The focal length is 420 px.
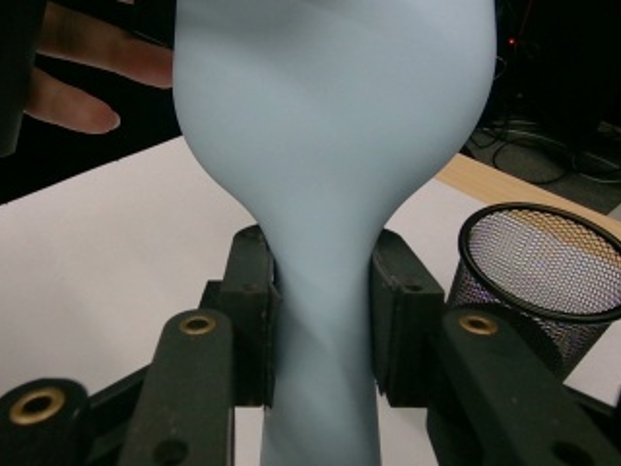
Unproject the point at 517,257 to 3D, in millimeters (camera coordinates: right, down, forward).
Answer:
(134, 16, 286)

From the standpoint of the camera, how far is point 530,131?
1830 mm

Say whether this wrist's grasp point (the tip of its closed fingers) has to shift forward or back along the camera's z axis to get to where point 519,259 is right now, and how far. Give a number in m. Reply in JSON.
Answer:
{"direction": "forward", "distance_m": 0.174}

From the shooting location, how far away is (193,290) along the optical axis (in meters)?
0.341

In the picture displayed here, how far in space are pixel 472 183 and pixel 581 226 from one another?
24.4 centimetres

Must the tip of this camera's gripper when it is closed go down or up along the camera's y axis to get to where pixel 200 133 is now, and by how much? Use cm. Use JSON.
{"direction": "up", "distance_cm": 2.5}

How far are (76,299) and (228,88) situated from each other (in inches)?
12.76

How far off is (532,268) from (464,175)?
24.1 centimetres

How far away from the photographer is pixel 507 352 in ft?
0.209

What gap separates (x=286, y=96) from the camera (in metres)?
0.070

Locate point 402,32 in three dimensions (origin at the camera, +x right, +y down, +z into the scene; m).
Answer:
(0.015, -0.032, 0.068)

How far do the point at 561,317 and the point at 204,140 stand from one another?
200mm

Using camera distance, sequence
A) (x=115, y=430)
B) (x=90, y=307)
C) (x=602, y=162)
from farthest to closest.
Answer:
(x=602, y=162), (x=90, y=307), (x=115, y=430)

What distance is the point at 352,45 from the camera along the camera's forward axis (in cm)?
6.8

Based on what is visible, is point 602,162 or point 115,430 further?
point 602,162

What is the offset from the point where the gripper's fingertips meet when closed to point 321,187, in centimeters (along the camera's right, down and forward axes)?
(0.2, -1.4, -4.0)

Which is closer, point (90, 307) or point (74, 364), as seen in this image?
point (74, 364)

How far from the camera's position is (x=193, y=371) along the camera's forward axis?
5.5 cm

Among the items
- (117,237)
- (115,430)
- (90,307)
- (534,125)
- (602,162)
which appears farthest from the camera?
(534,125)

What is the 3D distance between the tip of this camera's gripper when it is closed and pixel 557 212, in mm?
213

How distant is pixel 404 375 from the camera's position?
0.248 ft

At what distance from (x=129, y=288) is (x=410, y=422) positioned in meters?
0.237

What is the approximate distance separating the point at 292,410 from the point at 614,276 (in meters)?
0.229

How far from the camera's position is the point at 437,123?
0.237 feet

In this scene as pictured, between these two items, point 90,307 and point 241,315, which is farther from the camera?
point 90,307

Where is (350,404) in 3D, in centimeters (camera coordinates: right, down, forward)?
(0.8, 3.3, 8.3)

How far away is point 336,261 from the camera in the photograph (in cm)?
7.6
